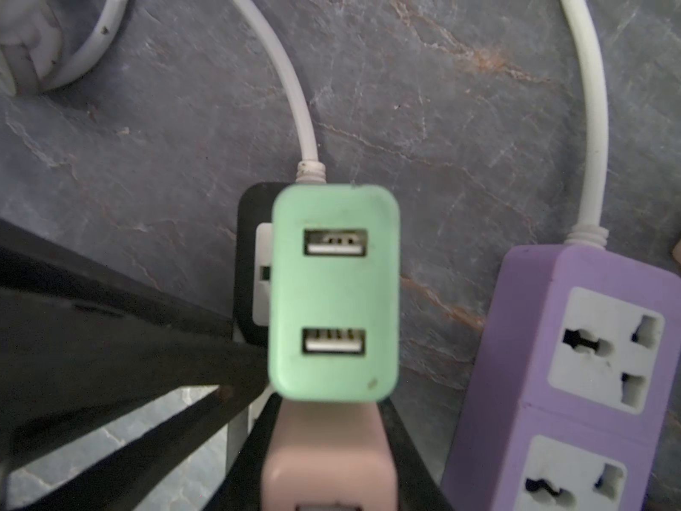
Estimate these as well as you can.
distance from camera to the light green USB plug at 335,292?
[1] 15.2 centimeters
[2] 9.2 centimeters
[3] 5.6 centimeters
3
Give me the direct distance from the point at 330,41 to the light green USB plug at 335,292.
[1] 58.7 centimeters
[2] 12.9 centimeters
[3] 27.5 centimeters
2
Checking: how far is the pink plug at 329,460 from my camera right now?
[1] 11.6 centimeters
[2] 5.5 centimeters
2
